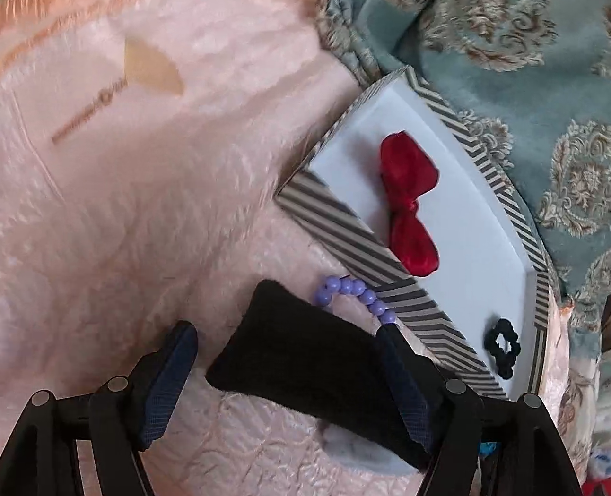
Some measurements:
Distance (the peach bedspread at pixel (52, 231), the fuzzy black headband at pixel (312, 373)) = 111 mm.
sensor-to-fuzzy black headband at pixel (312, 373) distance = 104 mm.
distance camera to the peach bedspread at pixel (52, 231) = 75 mm.
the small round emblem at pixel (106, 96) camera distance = 127 mm.
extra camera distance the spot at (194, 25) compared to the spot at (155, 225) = 79 mm.
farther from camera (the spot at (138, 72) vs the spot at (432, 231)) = The spot at (432, 231).
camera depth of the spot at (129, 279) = 86 mm.
